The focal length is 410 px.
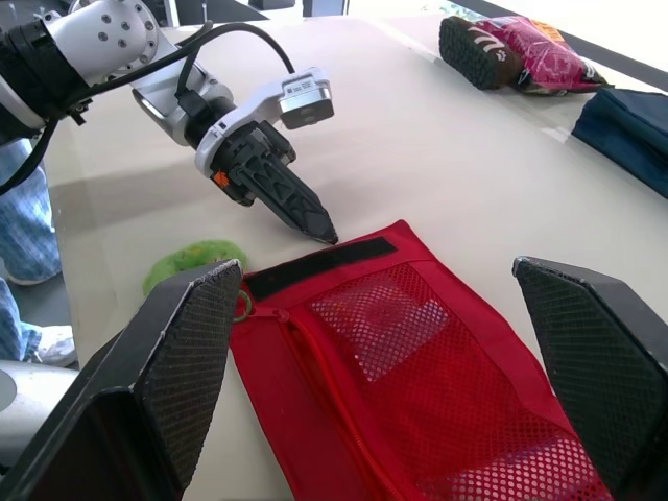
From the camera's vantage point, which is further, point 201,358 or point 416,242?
point 416,242

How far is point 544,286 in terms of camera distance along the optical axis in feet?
0.293

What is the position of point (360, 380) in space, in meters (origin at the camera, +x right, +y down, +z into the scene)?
(0.015, 0.080, 0.251)

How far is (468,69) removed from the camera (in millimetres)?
623

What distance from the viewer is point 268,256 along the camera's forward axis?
1.082ft

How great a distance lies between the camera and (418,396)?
0.248 m

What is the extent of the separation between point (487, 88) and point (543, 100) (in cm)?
9.4

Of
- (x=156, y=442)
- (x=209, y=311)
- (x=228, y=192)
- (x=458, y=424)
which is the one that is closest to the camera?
(x=156, y=442)

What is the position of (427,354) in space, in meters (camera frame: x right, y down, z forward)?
(0.060, 0.068, 0.268)

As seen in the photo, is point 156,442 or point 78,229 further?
point 78,229

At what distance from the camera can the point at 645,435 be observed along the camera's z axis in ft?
0.198

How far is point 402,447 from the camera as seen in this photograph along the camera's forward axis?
0.225 meters

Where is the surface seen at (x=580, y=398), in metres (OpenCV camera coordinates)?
(0.047, 0.028, 0.076)

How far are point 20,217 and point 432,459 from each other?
1029 mm

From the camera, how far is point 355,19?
0.795 meters

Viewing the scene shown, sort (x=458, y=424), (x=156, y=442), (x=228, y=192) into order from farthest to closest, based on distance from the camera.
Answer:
(x=228, y=192)
(x=458, y=424)
(x=156, y=442)

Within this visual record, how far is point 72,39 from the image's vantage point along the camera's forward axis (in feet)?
0.899

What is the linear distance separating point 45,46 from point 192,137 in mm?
107

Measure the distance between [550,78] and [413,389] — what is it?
0.526m

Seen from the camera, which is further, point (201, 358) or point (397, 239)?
point (397, 239)

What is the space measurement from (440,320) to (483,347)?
0.033 metres

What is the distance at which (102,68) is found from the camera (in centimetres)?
28.9

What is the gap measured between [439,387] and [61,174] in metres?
0.381
